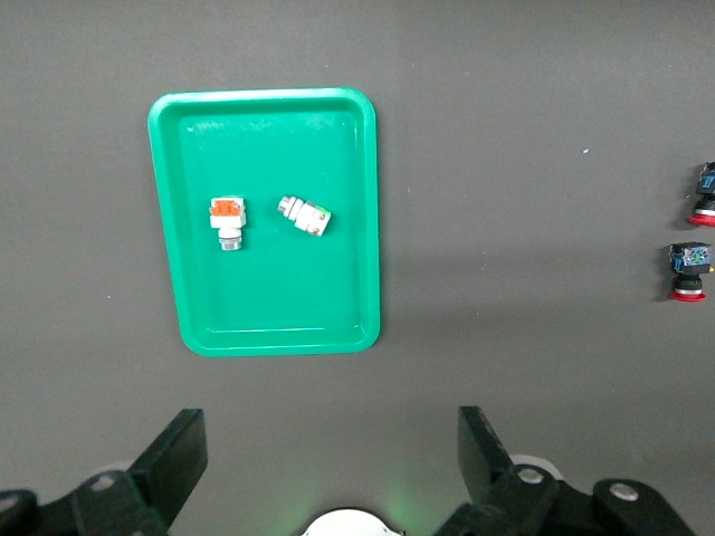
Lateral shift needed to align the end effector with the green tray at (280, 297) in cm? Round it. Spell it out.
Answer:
Left ten centimetres
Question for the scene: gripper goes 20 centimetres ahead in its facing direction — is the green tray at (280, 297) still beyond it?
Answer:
Yes
